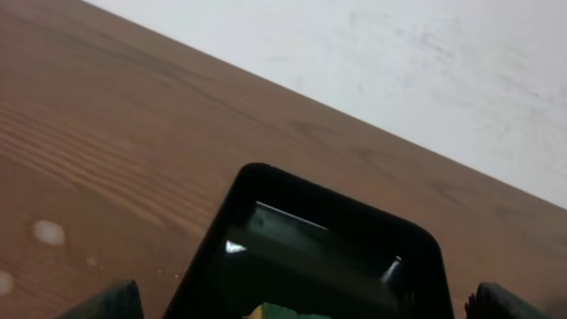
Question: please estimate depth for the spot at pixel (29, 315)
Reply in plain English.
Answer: The distance between the lens and the spot at pixel (29, 315) is 0.237 m.

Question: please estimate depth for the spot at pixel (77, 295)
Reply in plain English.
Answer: The distance between the lens and the spot at pixel (77, 295) is 0.255 m.

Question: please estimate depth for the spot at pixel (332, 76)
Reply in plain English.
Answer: The distance between the lens and the spot at pixel (332, 76) is 0.563 m.

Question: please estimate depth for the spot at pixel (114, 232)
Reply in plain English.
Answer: The distance between the lens and the spot at pixel (114, 232) is 0.302 m.

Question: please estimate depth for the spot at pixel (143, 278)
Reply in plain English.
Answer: The distance between the lens and the spot at pixel (143, 278) is 0.279 m.

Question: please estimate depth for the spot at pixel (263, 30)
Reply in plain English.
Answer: The distance between the lens and the spot at pixel (263, 30) is 0.549 m.

